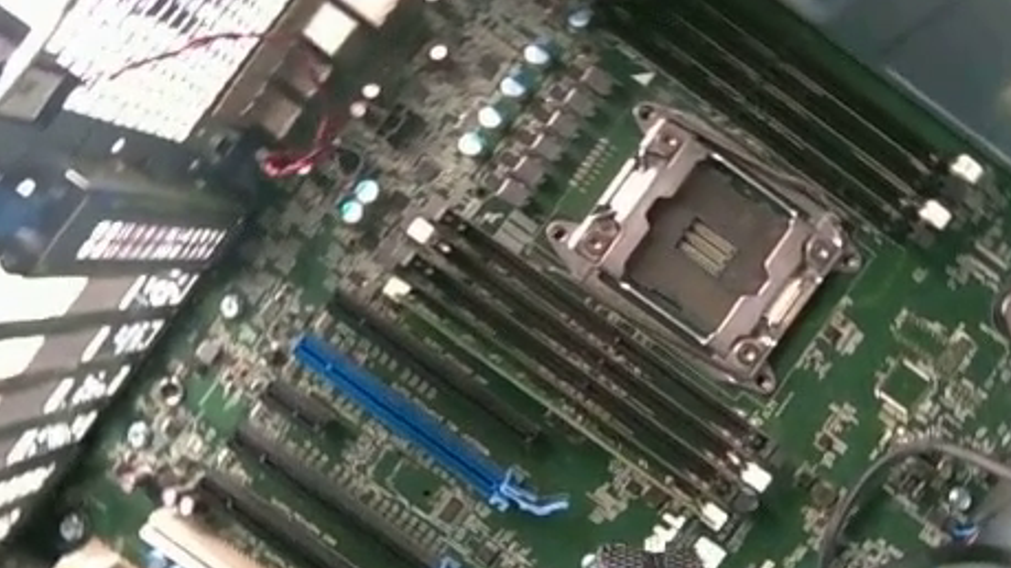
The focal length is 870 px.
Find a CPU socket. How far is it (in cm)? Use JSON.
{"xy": [697, 241], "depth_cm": 32.6}
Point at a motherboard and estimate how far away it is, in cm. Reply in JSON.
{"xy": [615, 263], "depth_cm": 31.7}
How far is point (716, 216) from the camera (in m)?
0.33
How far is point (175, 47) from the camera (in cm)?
24.4
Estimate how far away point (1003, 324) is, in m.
0.33
